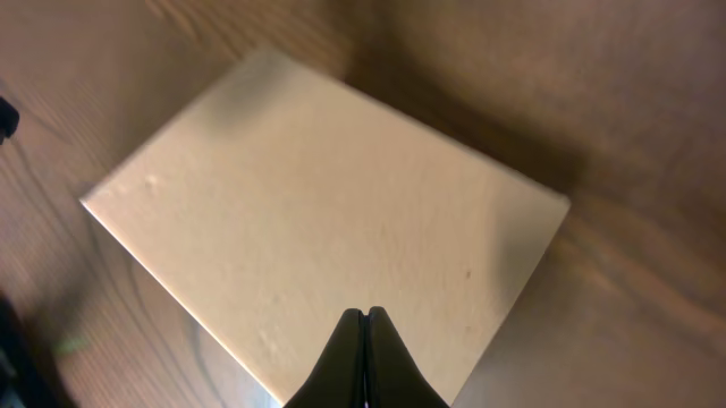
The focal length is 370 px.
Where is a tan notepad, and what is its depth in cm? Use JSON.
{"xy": [298, 207], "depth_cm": 18.3}
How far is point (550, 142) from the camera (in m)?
0.253
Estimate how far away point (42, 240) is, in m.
0.414
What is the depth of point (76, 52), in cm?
44.5
